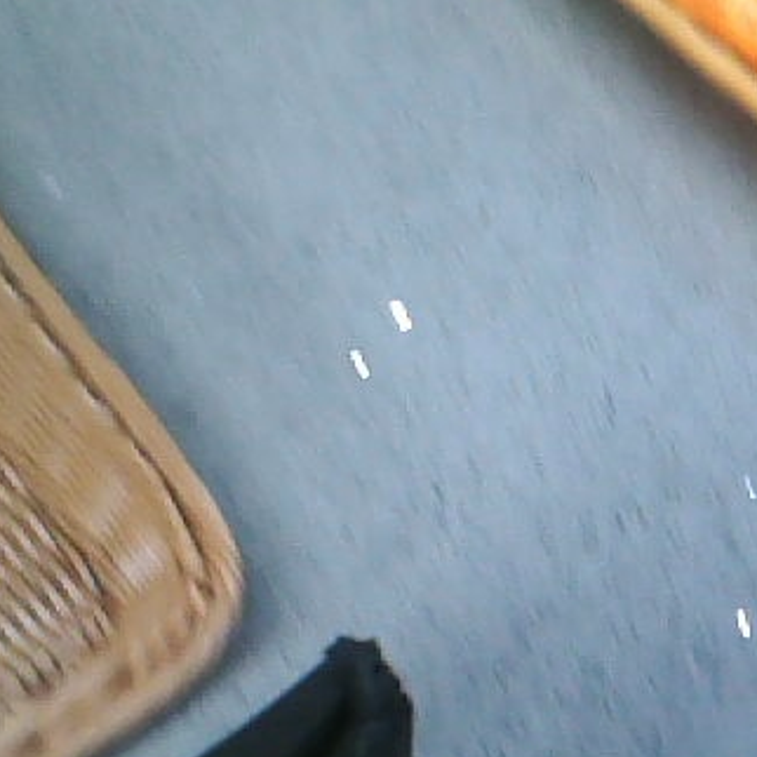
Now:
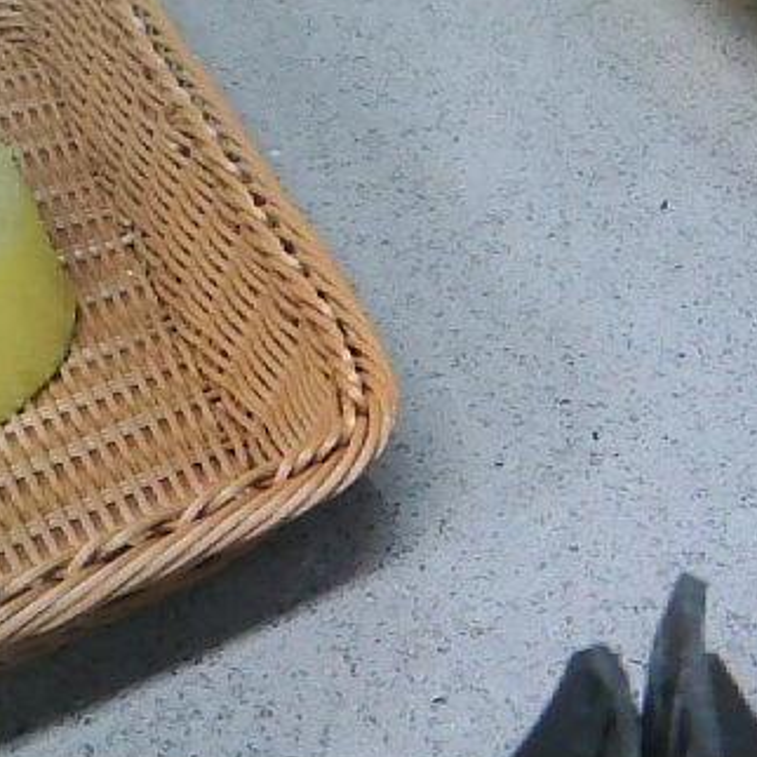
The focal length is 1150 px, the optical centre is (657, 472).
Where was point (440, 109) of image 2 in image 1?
[233, 110]
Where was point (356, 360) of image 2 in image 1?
[193, 522]
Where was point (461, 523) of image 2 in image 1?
[317, 605]
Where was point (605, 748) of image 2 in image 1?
on the gripper
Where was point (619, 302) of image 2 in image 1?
[448, 335]
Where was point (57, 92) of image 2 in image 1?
out of view
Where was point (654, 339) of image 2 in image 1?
[488, 376]
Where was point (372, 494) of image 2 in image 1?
hidden
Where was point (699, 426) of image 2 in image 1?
[539, 470]
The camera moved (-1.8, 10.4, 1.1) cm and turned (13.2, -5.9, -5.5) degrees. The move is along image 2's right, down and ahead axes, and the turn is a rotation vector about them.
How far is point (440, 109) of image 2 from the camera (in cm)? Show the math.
Match in image 1: (233, 110)
Lens distortion: small
Without the rotation = (233, 110) rotated by (-13.2, 5.9, 5.5) degrees = (401, 362)
Parallax in y = 362 − 109 = 253 px
Pixels from centre = 362 − 472 = -110 px
Depth = (focal length × move down − pixels from centre × move ahead) / parallax = (1150 × 10.4 − (-110) × 1.1) / 253 = (11960 − (-121)) / 253 = 12081 / 253 = 47.8 cm
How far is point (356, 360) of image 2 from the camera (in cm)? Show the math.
Match in image 1: (193, 522)
Lens distortion: small
Without the rotation = (193, 522) rotated by (-13.2, 5.9, 5.5) degrees = (298, 748)
Parallax in y = 748 − 360 = 388 px
Pixels from centre = 748 − 472 = 276 px
Depth = (focal length × move down − pixels from centre × move ahead) / parallax = (1150 × 10.4 − 276 × 1.1) / 388 = (11960 − 303.6) / 388 = 11656.4 / 388 = 30.0 cm
